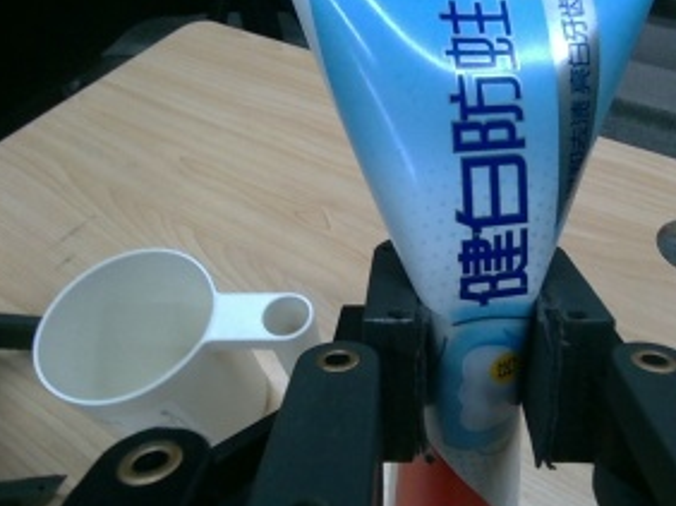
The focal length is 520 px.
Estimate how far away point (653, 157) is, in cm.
41.1
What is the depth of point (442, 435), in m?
0.090
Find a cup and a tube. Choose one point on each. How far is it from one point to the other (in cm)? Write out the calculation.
Cup: pixel (137, 327), depth ≈ 26.1 cm
Tube: pixel (475, 137), depth ≈ 7.0 cm
Offset across the image ≈ 15.9 cm
Depth offset = 26.1 - 7.0 = 19.1 cm
Distance = √(offset across the image² + depth offset²) = √(15.9² + 19.1²) = 24.9 cm
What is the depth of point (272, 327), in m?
0.219
